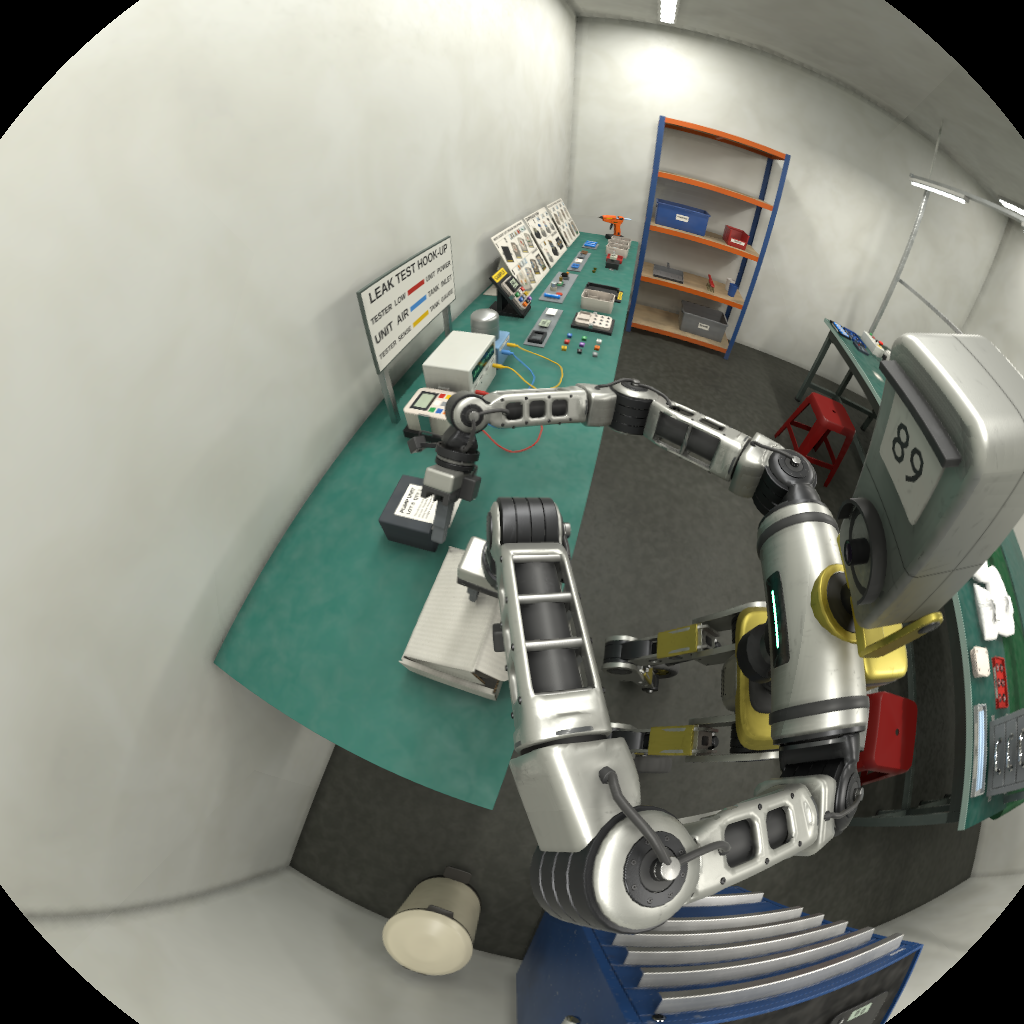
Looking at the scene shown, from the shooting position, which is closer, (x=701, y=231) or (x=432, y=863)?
(x=432, y=863)

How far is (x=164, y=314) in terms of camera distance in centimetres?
34.0

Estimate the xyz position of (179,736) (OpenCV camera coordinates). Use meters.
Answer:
(-0.685, 0.463, 0.473)

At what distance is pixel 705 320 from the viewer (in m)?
2.54

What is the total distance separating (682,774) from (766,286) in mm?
3505

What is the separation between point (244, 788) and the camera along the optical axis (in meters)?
0.66

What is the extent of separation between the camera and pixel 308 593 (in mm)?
683

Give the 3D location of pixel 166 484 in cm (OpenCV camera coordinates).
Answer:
(-55.8, -4.4, 43.7)

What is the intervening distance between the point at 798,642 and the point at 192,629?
95.6cm

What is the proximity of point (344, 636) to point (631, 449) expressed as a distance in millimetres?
1781

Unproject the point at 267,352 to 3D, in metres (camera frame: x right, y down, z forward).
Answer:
(-0.465, -0.303, 0.578)

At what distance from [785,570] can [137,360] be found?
91.6cm

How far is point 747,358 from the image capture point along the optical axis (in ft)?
8.90

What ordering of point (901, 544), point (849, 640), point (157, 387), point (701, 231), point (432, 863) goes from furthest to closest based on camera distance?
point (701, 231), point (432, 863), point (157, 387), point (849, 640), point (901, 544)

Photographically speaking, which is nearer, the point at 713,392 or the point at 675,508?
the point at 675,508

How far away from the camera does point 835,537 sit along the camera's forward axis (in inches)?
14.37

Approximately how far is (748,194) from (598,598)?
3.16 meters

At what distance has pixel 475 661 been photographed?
467 millimetres

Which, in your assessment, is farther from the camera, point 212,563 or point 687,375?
point 687,375

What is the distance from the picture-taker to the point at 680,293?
2735 mm

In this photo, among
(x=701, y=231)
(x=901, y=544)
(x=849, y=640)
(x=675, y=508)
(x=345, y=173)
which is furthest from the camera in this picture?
(x=701, y=231)

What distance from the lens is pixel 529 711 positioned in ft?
0.69

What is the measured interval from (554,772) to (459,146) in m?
1.53
